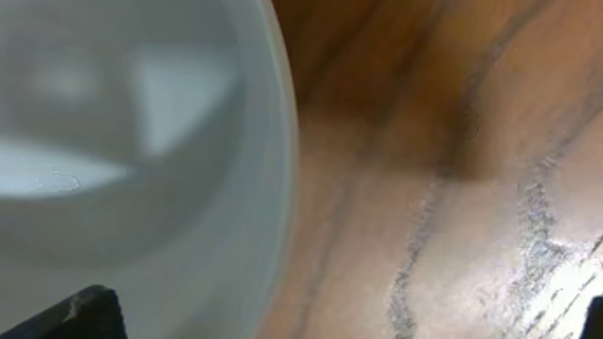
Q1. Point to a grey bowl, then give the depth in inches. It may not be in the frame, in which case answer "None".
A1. (20, 83), 5 in

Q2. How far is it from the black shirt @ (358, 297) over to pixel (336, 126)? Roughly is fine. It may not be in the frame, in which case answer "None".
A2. None

